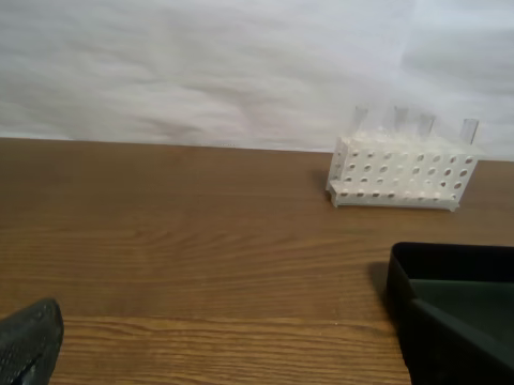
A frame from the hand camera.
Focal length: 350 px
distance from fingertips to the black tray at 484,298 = 0.361 m.
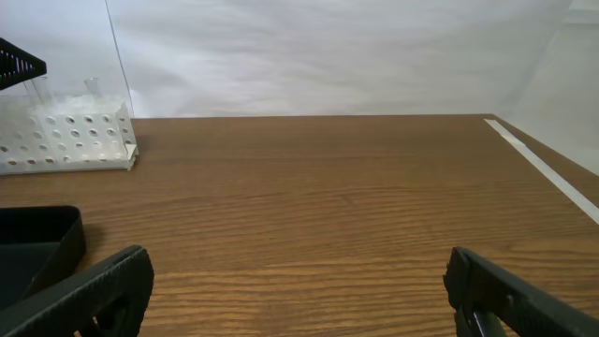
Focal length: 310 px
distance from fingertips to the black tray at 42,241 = 0.348 m.
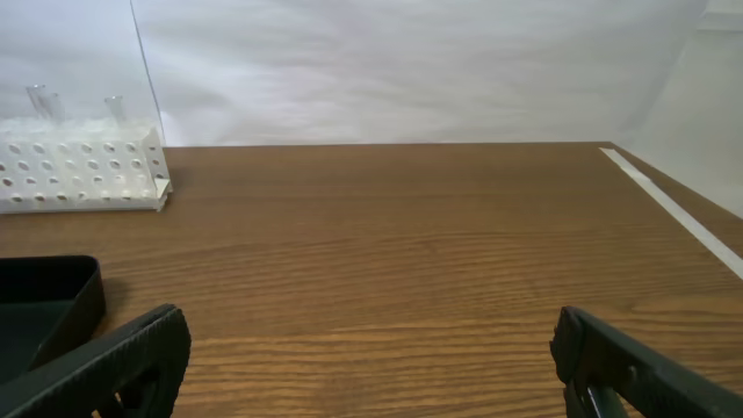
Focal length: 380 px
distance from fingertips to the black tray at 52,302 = 0.348 m.
